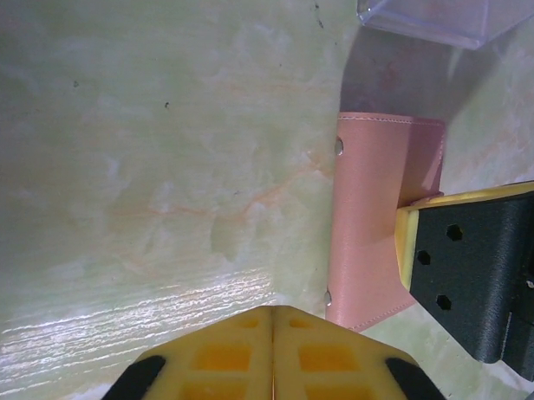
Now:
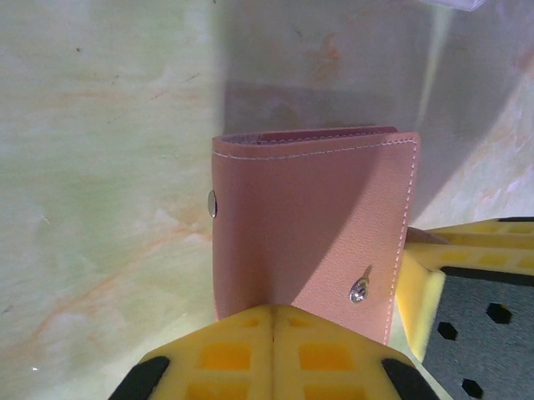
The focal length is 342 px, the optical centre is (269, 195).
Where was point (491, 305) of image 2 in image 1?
moved
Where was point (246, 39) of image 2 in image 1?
[349, 63]
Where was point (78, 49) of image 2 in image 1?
[280, 64]
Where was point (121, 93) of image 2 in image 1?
[294, 87]
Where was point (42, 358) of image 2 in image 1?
[245, 225]
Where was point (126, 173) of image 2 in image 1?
[291, 129]
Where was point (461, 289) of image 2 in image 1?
moved
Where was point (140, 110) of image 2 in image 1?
[300, 96]
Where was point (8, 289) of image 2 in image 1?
[238, 181]
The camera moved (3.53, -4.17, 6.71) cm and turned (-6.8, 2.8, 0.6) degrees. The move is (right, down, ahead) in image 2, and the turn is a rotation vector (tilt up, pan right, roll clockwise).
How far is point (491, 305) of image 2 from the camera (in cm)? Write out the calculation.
In image 1: it moved, so can't triangulate
Depth ≈ 9.1 cm
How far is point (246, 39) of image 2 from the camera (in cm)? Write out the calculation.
In image 1: (349, 63)
Lens distortion: small
With the camera's turn undone = (349, 63) rotated by (6.8, -2.8, -0.6) degrees = (334, 15)
Parallax in x = 334 − 246 = 88 px
Pixels from centre = 334 − 269 = 65 px
Depth = (focal length × move right − pixels from centre × move ahead) / parallax = (342 × 3.53 − 65 × 6.71) / 88 = (1207.26 − 436.15) / 88 = 771.11 / 88 = 8.8 cm
